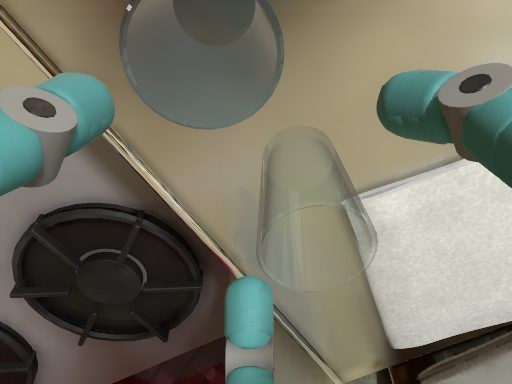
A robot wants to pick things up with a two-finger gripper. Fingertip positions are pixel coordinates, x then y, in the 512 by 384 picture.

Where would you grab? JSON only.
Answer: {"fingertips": [[114, 234], [141, 245]]}

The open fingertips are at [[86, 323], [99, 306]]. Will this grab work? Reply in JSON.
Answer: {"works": false, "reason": "too_narrow"}

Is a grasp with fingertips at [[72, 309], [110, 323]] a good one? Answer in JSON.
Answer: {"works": true}

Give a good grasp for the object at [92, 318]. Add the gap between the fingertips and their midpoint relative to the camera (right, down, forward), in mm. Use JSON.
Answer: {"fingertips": [[80, 312], [103, 319]], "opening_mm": 28, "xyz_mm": [-198, 149, 535]}

